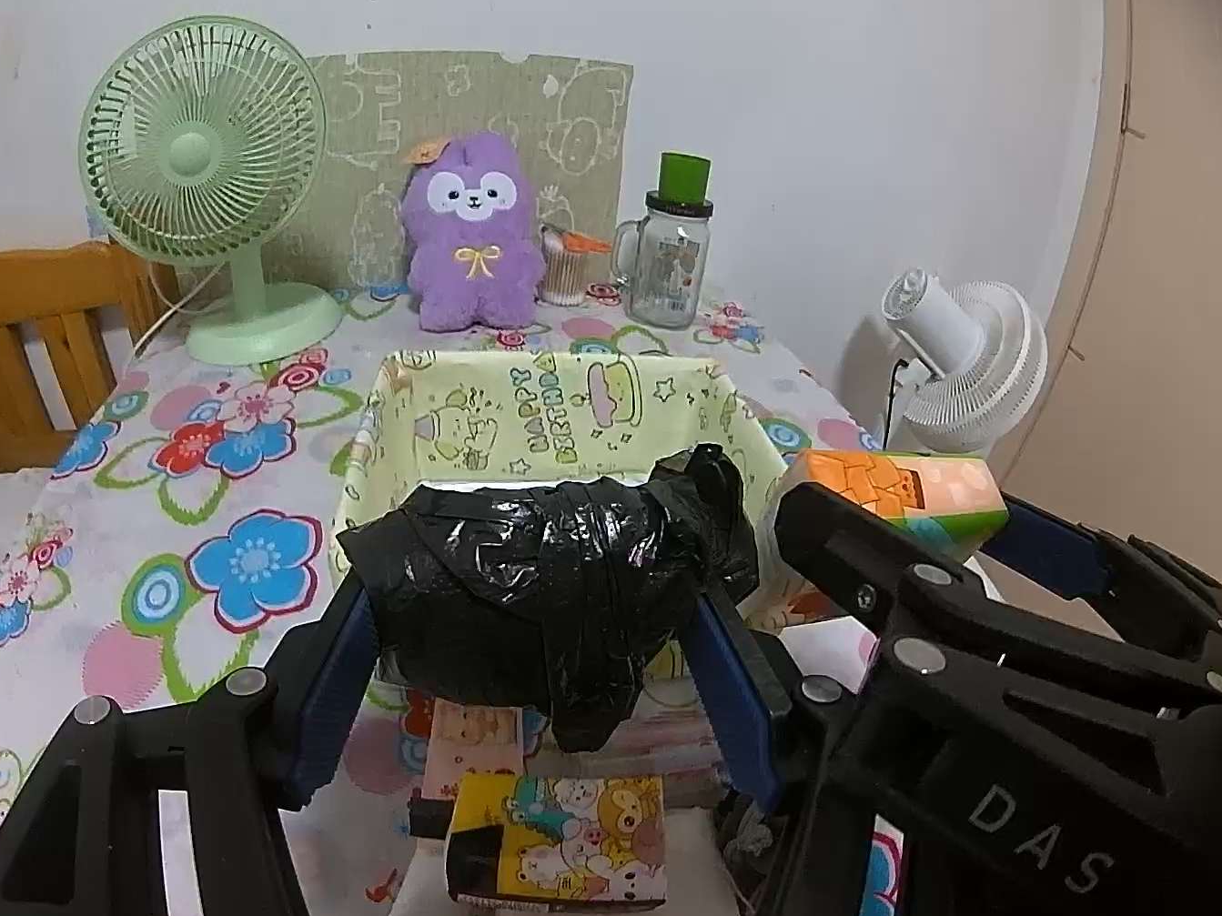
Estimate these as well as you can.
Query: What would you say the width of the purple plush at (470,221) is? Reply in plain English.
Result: The breadth of the purple plush at (470,221) is about 12.7 centimetres.
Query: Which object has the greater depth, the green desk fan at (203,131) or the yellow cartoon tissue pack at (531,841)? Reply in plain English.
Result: Between the green desk fan at (203,131) and the yellow cartoon tissue pack at (531,841), the one lying at greater depth is the green desk fan.
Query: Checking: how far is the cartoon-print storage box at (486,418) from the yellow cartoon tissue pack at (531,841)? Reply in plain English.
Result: The real-world distance between the cartoon-print storage box at (486,418) and the yellow cartoon tissue pack at (531,841) is approximately 22.5 centimetres.
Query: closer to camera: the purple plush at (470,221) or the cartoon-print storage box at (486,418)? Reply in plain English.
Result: In this photo, of the purple plush at (470,221) and the cartoon-print storage box at (486,418), the one closer to the camera is the cartoon-print storage box.
